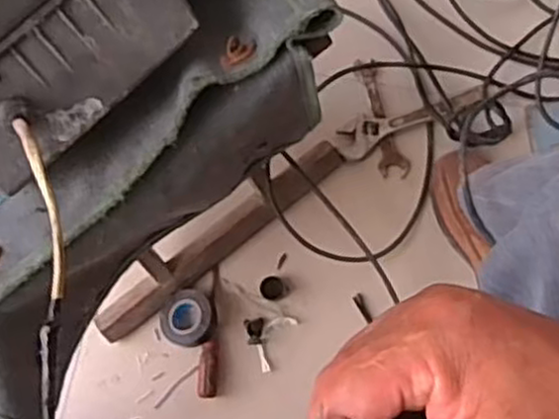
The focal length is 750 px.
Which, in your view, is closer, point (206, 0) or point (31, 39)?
point (31, 39)

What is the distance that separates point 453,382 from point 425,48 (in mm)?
680

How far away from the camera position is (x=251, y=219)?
32.86 inches

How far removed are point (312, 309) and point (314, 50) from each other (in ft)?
1.149

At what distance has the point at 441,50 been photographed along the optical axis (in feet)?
2.815

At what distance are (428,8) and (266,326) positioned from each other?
1.359ft

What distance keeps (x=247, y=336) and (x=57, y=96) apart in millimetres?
395

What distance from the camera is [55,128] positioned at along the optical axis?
1.692 ft

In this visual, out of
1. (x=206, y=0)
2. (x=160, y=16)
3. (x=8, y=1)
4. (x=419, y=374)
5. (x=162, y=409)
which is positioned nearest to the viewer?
(x=419, y=374)

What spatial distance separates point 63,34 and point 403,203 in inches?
17.77

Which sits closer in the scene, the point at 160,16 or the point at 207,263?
the point at 160,16

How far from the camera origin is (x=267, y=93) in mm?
563

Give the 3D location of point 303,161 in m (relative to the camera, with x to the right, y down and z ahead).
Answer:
(0.026, -0.053, 0.829)

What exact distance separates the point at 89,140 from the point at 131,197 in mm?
65

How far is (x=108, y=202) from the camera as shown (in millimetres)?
535

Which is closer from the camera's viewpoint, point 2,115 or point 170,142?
point 2,115

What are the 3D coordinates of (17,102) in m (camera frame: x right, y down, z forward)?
(-0.169, -0.069, 0.487)

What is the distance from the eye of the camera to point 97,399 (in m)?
0.818

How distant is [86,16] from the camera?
0.505 metres

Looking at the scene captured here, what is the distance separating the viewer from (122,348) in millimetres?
827

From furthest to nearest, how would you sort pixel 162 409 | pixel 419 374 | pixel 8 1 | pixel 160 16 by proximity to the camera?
pixel 162 409, pixel 160 16, pixel 8 1, pixel 419 374

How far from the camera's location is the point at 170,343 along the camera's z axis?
32.64 inches

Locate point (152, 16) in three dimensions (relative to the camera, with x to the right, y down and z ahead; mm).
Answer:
(-88, -135, 522)
